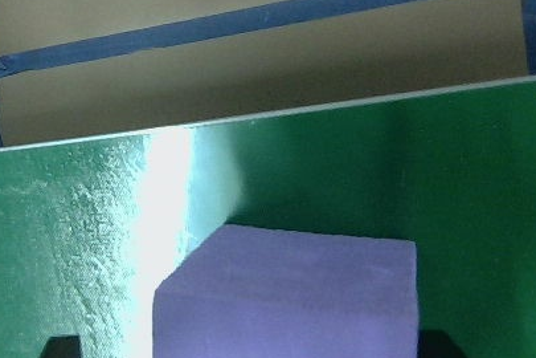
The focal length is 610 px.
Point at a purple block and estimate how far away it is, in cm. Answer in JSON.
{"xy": [287, 330], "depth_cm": 13.7}
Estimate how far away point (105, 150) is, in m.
0.209
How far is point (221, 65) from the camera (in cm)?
26.5
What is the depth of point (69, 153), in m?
0.214
